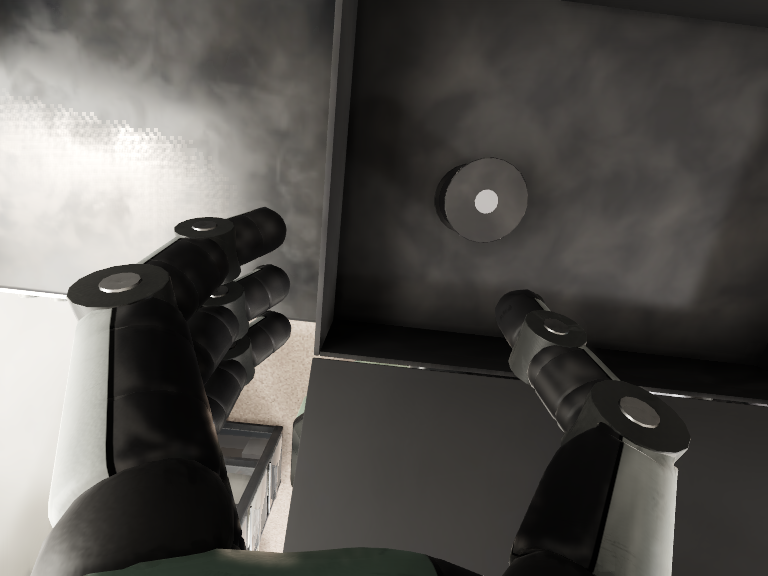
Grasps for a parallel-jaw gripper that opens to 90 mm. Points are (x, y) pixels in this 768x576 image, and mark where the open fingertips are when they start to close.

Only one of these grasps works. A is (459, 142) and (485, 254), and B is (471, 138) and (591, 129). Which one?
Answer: A

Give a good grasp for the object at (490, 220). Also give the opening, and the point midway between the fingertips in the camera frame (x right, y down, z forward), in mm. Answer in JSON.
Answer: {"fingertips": [[466, 251], [484, 144]], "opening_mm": 74, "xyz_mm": [65, -62, 239]}

